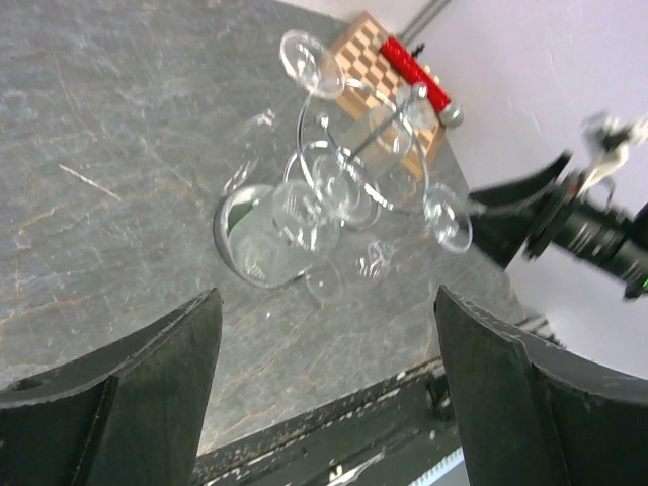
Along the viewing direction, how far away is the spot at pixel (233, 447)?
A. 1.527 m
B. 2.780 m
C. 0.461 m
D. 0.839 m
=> C
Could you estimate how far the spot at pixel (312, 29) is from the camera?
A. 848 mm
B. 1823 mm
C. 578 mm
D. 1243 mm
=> A
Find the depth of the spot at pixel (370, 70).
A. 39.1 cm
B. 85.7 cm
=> B
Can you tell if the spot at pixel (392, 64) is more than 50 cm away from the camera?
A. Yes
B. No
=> A
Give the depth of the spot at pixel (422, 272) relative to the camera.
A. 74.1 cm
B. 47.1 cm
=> A
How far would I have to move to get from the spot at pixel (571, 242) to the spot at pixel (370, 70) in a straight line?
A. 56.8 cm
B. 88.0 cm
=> A
